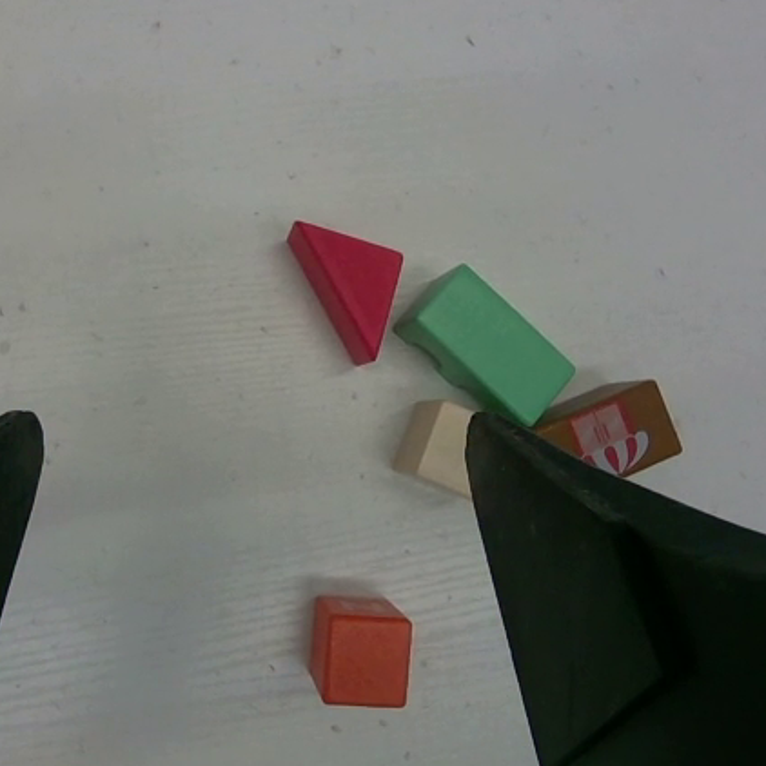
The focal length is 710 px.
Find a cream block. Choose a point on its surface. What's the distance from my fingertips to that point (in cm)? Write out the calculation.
Where the fingertips would meet: pixel (246, 462), depth ≈ 14.8 cm
Cream block: pixel (436, 445), depth ≈ 25.5 cm
Ahead = object depth - fingertip depth = 25.5 - 14.8 = 10.7 cm
Right of the fingertips ≈ 6.3 cm
Down from the fingertips ≈ 1.2 cm
Distance = √(ahead² + right² + down²) = √(10.7² + 6.3² + 1.2²) = 12.5 cm
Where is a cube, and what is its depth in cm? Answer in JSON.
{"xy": [358, 648], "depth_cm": 24.4}
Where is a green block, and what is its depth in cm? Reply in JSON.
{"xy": [485, 343], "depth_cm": 26.3}
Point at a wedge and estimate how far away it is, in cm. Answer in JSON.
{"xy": [347, 284], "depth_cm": 25.8}
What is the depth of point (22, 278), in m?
0.271
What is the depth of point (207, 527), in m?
0.271
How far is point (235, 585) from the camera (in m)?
0.271
